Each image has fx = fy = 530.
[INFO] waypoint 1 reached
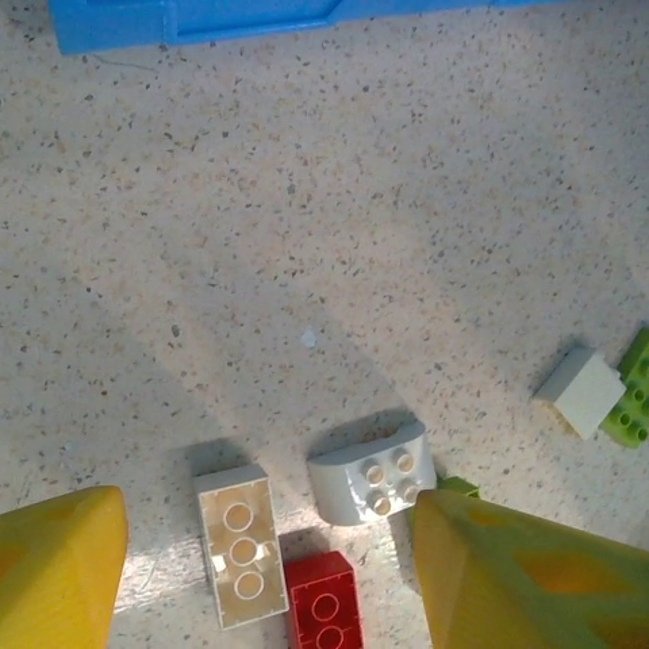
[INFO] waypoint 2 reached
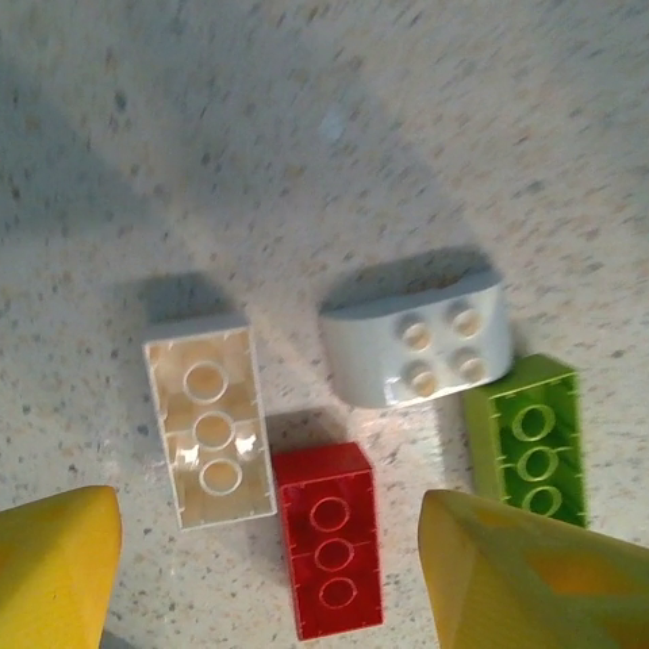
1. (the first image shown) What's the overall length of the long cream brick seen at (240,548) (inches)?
2.6
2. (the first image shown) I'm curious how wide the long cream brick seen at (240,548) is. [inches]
1.2
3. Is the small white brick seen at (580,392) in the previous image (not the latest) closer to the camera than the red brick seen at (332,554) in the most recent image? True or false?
false
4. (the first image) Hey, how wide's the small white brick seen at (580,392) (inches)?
1.4
